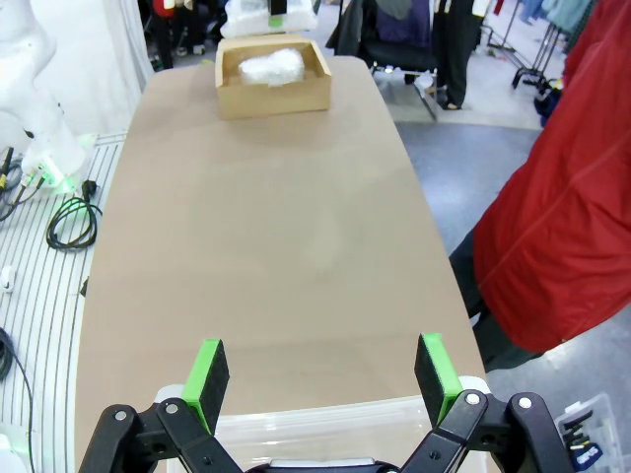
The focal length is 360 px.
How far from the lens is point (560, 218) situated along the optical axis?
46.3cm

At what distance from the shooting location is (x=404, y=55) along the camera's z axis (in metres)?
1.918

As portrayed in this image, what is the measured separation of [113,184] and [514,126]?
2.662 m

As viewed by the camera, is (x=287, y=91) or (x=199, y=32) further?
(x=199, y=32)

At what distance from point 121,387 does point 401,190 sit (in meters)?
0.568

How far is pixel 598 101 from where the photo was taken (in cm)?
35.3

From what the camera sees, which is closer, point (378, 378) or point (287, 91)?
point (378, 378)

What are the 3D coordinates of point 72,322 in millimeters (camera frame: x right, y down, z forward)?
(-490, 157, 595)

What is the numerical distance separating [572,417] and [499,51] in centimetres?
355.4

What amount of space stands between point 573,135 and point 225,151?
2.035 ft

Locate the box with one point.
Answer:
(274, 83)

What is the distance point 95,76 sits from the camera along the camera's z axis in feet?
4.935

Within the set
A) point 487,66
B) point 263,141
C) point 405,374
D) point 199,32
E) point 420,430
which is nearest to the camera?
point 420,430

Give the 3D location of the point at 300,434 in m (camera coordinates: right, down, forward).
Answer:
(-0.020, 0.239, 0.410)

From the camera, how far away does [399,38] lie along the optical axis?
2.175m

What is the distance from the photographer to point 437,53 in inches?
84.33

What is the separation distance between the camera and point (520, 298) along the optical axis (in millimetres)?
592

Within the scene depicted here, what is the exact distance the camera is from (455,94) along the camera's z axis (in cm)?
223.8
